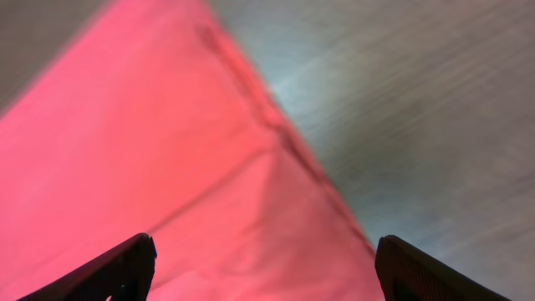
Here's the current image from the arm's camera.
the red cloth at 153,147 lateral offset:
0.106 m left
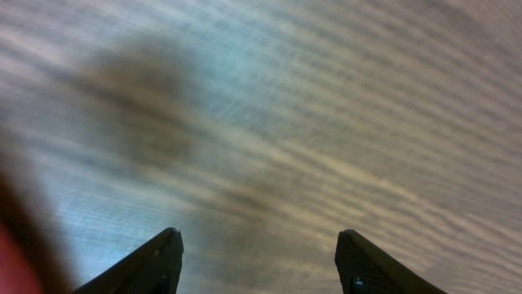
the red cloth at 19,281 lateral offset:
0.099 m left
